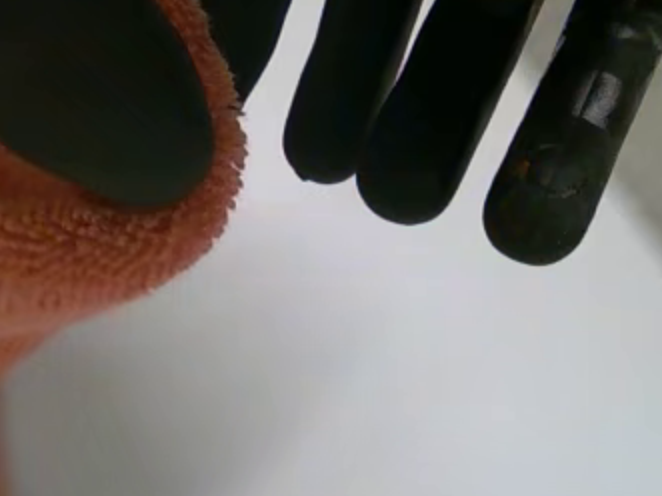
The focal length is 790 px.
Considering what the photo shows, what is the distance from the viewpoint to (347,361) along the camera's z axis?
0.372 meters

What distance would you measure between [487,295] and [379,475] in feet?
0.548

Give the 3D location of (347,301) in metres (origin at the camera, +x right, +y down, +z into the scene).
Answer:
(0.008, 0.026, 0.393)

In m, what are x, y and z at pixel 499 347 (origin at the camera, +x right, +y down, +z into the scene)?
(0.096, 0.056, 0.457)

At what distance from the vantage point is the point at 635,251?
67.0cm

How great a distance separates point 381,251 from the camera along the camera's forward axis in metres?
0.433

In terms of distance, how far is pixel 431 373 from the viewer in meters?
0.405

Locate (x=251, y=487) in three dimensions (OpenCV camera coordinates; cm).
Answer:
(-3.1, 9.2, 30.4)

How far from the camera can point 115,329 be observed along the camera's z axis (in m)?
0.301

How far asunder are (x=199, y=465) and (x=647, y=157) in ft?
1.742

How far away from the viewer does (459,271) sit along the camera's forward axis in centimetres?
47.3

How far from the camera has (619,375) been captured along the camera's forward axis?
531 millimetres

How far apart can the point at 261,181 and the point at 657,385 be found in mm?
333

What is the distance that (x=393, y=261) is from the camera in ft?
1.424

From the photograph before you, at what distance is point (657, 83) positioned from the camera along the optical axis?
0.667 m

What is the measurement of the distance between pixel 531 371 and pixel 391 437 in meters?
0.135
